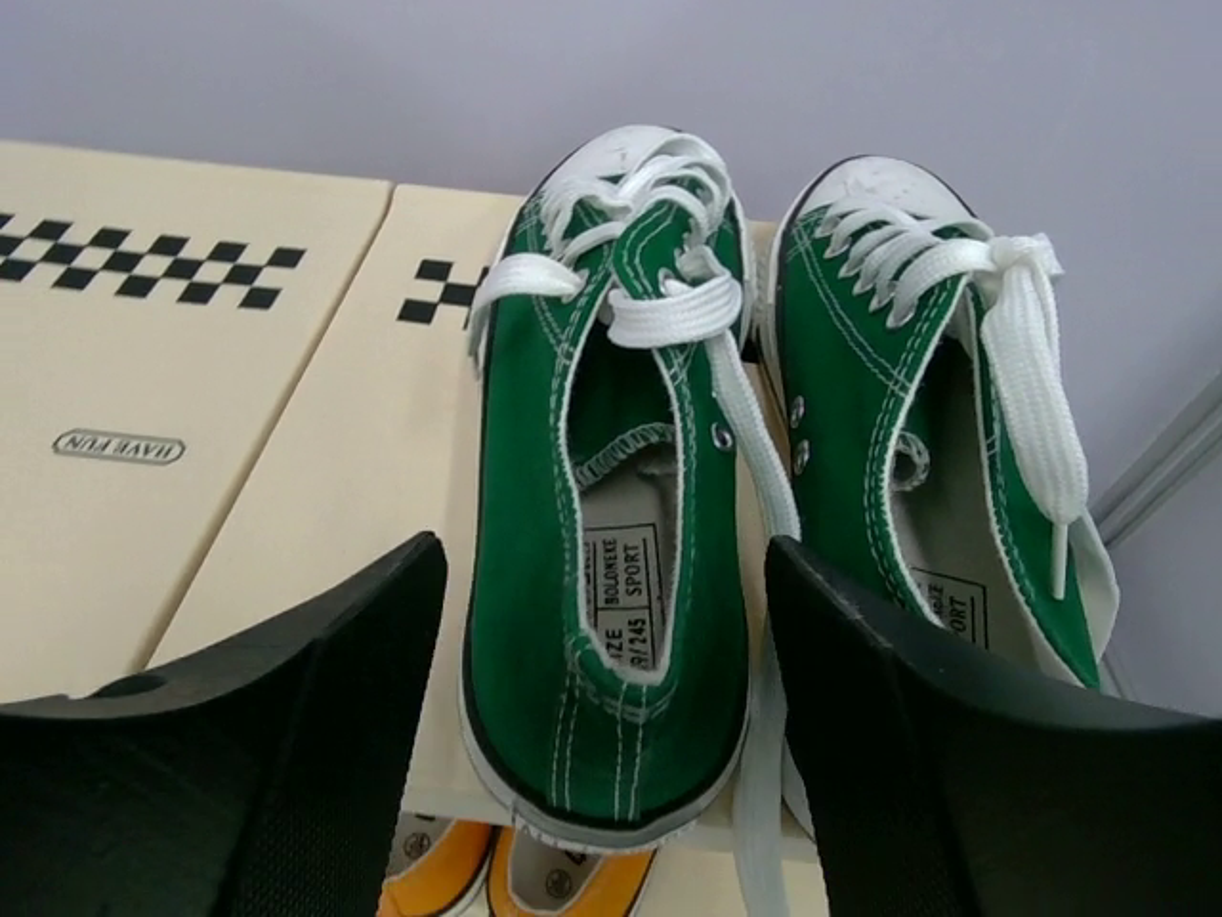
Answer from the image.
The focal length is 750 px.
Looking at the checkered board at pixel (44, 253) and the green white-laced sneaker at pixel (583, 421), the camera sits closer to the green white-laced sneaker.
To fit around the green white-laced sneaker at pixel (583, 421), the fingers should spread 0.063 m.
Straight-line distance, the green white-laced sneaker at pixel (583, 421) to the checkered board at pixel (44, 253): 0.253 m.
